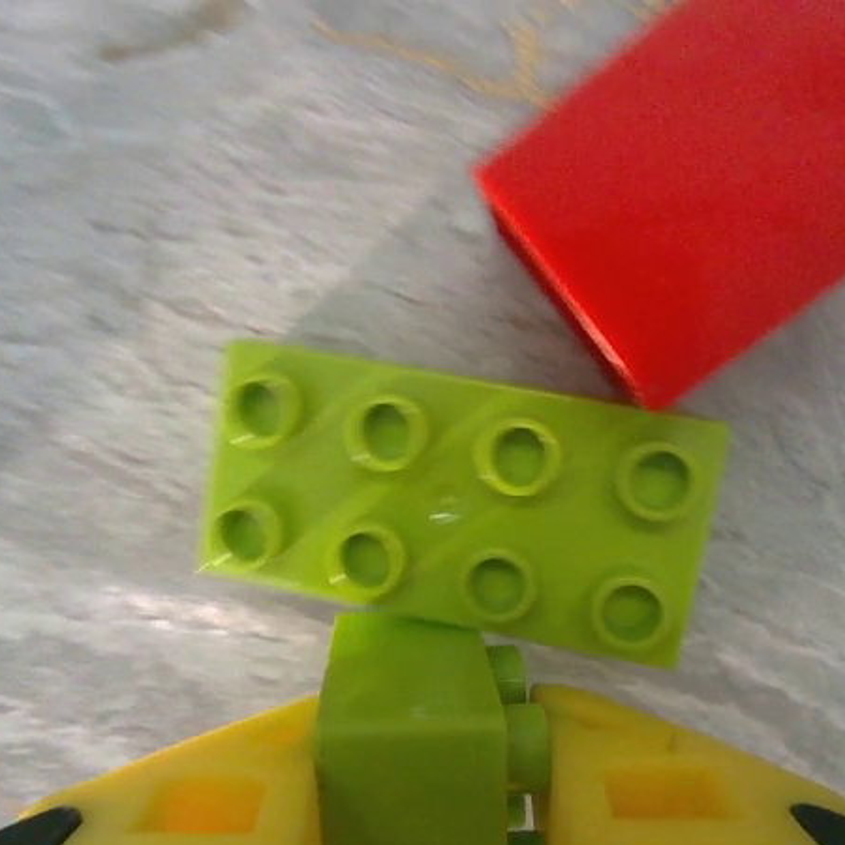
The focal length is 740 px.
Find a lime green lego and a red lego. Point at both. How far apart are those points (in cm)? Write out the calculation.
Lime green lego: pixel (410, 753), depth: about 7.1 cm
Red lego: pixel (753, 179), depth: about 7.1 cm
Gap in the image plane: about 6.5 cm
Depth gap = 7.1 - 7.1 = 0.0 cm
Straight-line distance = sqrt(gap in the image plane^2 + depth gap^2) = sqrt(6.5^2 + 0.0^2) = 6.5 cm
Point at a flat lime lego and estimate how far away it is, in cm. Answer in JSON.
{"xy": [472, 524], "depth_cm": 9.1}
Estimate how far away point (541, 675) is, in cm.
11.2
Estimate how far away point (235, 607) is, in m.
0.119
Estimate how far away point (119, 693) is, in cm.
12.4
